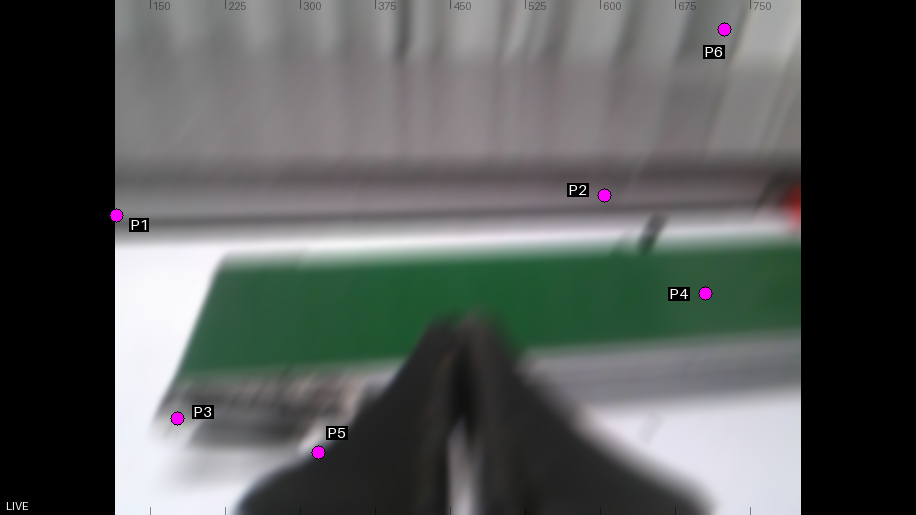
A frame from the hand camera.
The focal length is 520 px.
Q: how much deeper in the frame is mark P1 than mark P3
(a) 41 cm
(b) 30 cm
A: b
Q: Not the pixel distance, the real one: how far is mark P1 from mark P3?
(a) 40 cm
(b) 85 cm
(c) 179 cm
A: a
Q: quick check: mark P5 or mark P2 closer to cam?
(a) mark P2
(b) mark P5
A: b
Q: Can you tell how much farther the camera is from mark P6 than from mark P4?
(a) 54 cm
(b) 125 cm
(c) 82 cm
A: c
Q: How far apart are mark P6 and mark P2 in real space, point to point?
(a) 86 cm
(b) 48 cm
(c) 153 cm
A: a
